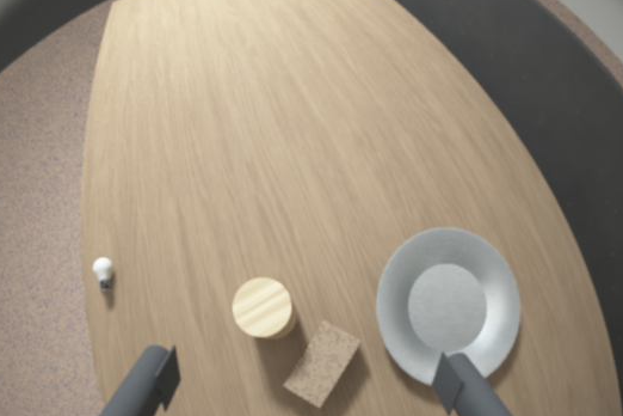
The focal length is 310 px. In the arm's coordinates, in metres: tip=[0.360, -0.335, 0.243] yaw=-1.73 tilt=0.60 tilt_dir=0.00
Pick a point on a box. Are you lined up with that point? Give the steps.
Box: pixel (322, 364)
Where the gripper would land if it went straight down: (317, 358)
Offset right in the image ≈ 0.005 m
Offset up in the image ≈ -0.005 m
Image right, in the arm's axes = (cos(yaw), sin(yaw)) = (cos(-1.73), sin(-1.73)) = (-0.159, -0.987)
Image up, in the arm's axes = (-sin(yaw), cos(yaw)) = (0.987, -0.159)
Move = offset right × image right + offset up × image up = 0.005 × (-0.159, -0.987) + (-0.005) × (0.987, -0.159) = (-0.006, -0.004) m
Goal = tip + move = (0.360, -0.335) + (-0.006, -0.004) = (0.354, -0.339) m
Distance to move = √((-0.006)² + (-0.004)²) = 0.007 m
Lined up (within 0.02 m)? 0.007 < 0.02, so yes
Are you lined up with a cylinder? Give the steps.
Cylinder: pixel (264, 309)
Where the gripper would land if it went straight down: (317, 358)
Offset right in the image ≈ -0.045 m
Offset up in the image ≈ 0.040 m
Image right, in the arm's axes = (cos(yaw), sin(yaw)) = (cos(-1.73), sin(-1.73)) = (-0.159, -0.987)
Image up, in the arm's axes = (-sin(yaw), cos(yaw)) = (0.987, -0.159)
Move = offset right × image right + offset up × image up = -0.045 × (-0.159, -0.987) + 0.040 × (0.987, -0.159) = (0.047, 0.038) m
Goal = tip + move = (0.360, -0.335) + (0.047, 0.038) = (0.407, -0.297) m
Distance to move = √(0.047² + 0.038²) = 0.060 m
Lined up (within 0.02 m)? 0.060 ≥ 0.02, so no
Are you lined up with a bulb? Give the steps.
Bulb: pixel (104, 274)
Where the gripper would land if it went straight down: (317, 358)
Offset right in the image ≈ -0.253 m
Offset up in the image ≈ 0.076 m
Image right, in the arm's axes = (cos(yaw), sin(yaw)) = (cos(-1.73), sin(-1.73)) = (-0.159, -0.987)
Image up, in the arm's axes = (-sin(yaw), cos(yaw)) = (0.987, -0.159)
Move = offset right × image right + offset up × image up = -0.253 × (-0.159, -0.987) + 0.076 × (0.987, -0.159) = (0.115, 0.238) m
Goal = tip + move = (0.360, -0.335) + (0.115, 0.238) = (0.475, -0.097) m
Distance to move = √(0.115² + 0.238²) = 0.264 m
Lined up (within 0.02 m)? 0.264 ≥ 0.02, so no
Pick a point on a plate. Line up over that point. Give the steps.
Plate: pixel (448, 303)
Where the gripper would land if it went straight down: (317, 358)
Offset right in the image ≈ 0.138 m
Offset up in the image ≈ 0.054 m
Image right, in the arm's axes = (cos(yaw), sin(yaw)) = (cos(-1.73), sin(-1.73)) = (-0.159, -0.987)
Image up, in the arm's axes = (-sin(yaw), cos(yaw)) = (0.987, -0.159)
Move = offset right × image right + offset up × image up = 0.138 × (-0.159, -0.987) + 0.054 × (0.987, -0.159) = (0.031, -0.145) m
Goal = tip + move = (0.360, -0.335) + (0.031, -0.145) = (0.391, -0.480) m
Distance to move = √(0.031² + (-0.145)²) = 0.148 m
Lined up to begin with (within 0.02 m)? 0.148 ≥ 0.02, so no
